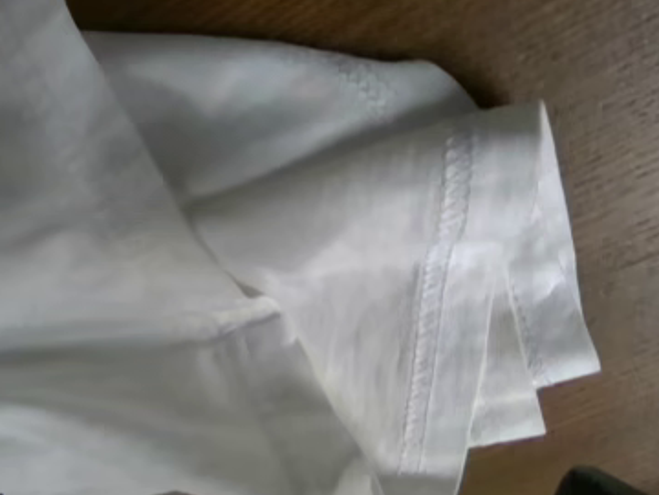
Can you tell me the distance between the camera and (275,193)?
0.155 m

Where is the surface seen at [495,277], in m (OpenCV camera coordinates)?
(0.046, 0.009, 0.171)

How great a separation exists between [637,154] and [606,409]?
82mm

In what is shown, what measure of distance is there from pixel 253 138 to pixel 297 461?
10.7 cm

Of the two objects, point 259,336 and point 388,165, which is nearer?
point 388,165

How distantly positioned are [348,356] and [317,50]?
89 millimetres

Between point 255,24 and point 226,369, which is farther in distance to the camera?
point 226,369

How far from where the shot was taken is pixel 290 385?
0.610 feet

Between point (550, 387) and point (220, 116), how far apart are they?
0.130m

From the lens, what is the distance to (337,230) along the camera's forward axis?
0.152 metres

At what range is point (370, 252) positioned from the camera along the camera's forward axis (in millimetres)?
155

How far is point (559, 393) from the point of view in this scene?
19.2cm

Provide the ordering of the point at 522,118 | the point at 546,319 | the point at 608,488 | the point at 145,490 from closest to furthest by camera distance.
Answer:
the point at 608,488
the point at 522,118
the point at 546,319
the point at 145,490

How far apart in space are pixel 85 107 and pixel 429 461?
15.0 centimetres

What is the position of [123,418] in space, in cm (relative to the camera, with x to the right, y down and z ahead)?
(-6.6, 5.5, 18.4)

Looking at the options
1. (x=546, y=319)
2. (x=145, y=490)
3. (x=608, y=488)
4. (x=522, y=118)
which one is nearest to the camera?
(x=608, y=488)

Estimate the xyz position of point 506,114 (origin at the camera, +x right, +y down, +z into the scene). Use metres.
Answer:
(0.040, -0.031, 0.143)

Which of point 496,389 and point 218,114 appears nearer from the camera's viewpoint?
point 218,114

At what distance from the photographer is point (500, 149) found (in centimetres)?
14.1

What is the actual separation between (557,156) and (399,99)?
4.4 centimetres

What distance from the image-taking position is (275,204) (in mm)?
155

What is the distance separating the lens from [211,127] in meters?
0.157

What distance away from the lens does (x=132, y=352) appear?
179 millimetres
